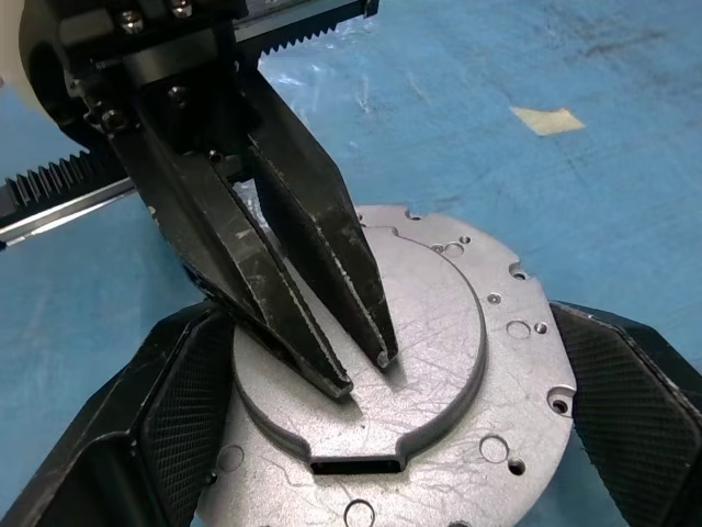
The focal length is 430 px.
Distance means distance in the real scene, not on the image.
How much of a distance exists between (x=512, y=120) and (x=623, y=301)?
109mm

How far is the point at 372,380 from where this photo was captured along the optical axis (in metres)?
0.078

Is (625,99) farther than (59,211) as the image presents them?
Yes

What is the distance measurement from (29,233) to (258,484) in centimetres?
7.8

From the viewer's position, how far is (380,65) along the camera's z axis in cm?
25.5

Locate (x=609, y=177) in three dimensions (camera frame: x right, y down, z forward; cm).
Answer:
(11.1, -3.9, 18.4)

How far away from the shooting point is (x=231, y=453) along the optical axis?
7.8 cm

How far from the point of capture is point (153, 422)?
61 mm

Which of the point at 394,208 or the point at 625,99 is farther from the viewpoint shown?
the point at 625,99

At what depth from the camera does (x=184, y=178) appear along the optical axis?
3.35 inches

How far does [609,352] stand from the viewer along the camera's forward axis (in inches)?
2.97

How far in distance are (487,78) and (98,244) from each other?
0.706 ft

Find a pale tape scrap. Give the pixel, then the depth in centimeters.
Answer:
[546, 120], 21.3 centimeters

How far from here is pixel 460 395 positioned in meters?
0.075

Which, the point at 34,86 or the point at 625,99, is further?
the point at 625,99

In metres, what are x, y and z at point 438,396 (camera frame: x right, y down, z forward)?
(0.015, 0.022, 0.075)

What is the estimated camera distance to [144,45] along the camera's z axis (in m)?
0.082

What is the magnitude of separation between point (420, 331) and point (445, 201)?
110 millimetres
